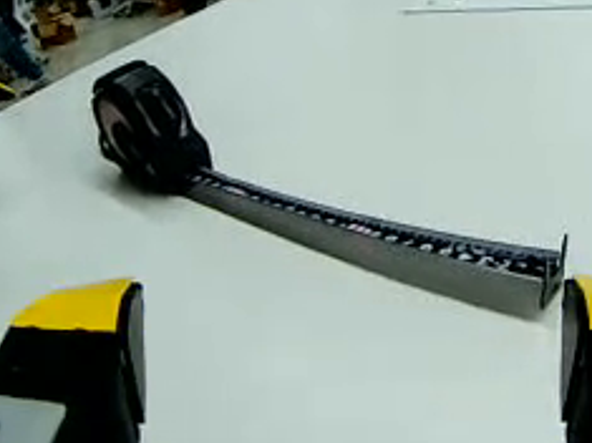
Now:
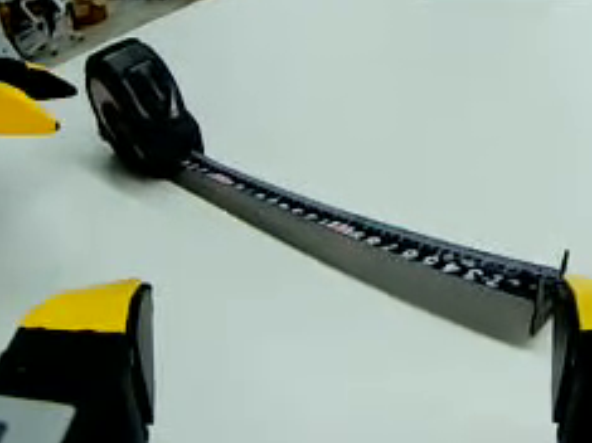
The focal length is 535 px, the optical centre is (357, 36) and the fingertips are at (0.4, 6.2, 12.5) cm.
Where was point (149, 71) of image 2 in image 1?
[160, 92]
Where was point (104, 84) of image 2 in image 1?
[116, 105]
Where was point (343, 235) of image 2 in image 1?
[361, 236]
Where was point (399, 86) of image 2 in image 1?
[393, 100]
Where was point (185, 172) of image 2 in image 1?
[197, 187]
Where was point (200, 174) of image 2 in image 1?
[213, 189]
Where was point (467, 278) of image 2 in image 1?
[479, 264]
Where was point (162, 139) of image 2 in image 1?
[173, 157]
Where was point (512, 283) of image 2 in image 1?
[520, 266]
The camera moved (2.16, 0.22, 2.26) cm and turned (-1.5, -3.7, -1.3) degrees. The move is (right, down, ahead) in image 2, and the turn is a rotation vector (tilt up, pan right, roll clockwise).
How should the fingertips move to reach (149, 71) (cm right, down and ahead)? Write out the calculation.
Same point in image 1: (160, 92)
Lens distortion: small
With the camera's turn undone = (160, 92) rotated by (1.5, 3.7, 1.3) degrees = (198, 73)
Shift in x = 198 − 149 = 49 px
Pixels from centre = 198 − 357 = -159 px
Depth = (focal length × move right − pixels from centre × move ahead) / shift = (535 × 2.16 − (-159) × 2.26) / 49 = (1155.6 − (-359.34)) / 49 = 1514.94 / 49 = 30.9 cm
Right of the camera ≈ -12.7 cm
Down from the camera ≈ 2.2 cm
Offset = (right, down, depth) − fingertips = (-12.7, 2.2, 30.9) − (0.4, 6.2, 12.5) = (-13.1, -4.0, 18.4) cm
Would closing now pinch that exact spot? no
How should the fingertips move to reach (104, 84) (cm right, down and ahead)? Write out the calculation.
Same point in image 1: (116, 105)
Lens distortion: large, but it mostly cancels out here
With the camera's turn undone = (116, 105) rotated by (1.5, 3.7, 1.3) degrees = (156, 84)
Shift in x = 156 − 104 = 52 px
Pixels from centre = 156 − 357 = -201 px
Depth = (focal length × move right − pixels from centre × move ahead) / shift = (535 × 2.16 − (-201) × 2.26) / 52 = (1155.6 − (-454.26)) / 52 = 1609.86 / 52 = 31.0 cm
Right of the camera ≈ -15.9 cm
Down from the camera ≈ 3.0 cm
Offset = (right, down, depth) − fingertips = (-15.9, 3.0, 31.0) − (0.4, 6.2, 12.5) = (-16.3, -3.2, 18.5) cm
Would closing now pinch that exact spot? no
